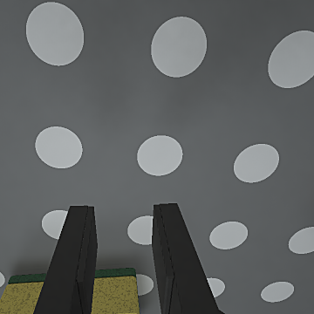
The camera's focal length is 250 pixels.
(1) How far is the surface at (133, 167) located from the surface at (206, 63)?
Solution: 6.7 cm.
(2) How much distance separates the camera from the surface at (206, 63)?
Solution: 12.3 cm.
(3) What's the distance to the surface at (171, 29) from the camera position?
Solution: 11.4 cm.
(4) Give the depth of the surface at (103, 243) relative to the camera.
Solution: 16.9 cm.
